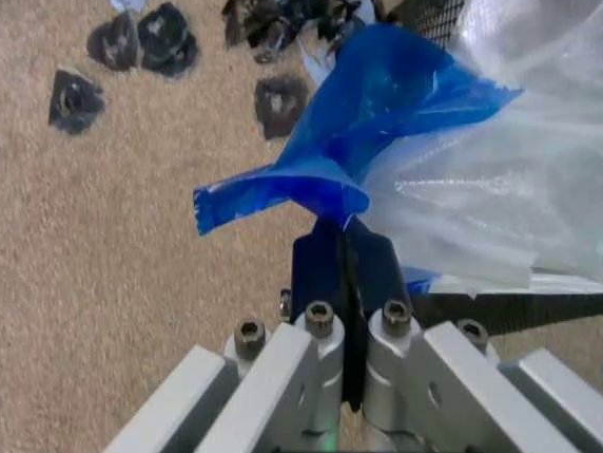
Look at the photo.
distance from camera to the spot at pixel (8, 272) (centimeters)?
31.9

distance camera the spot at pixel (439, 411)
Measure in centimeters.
7.5

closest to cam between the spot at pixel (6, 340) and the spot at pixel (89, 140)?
spot at pixel (6, 340)

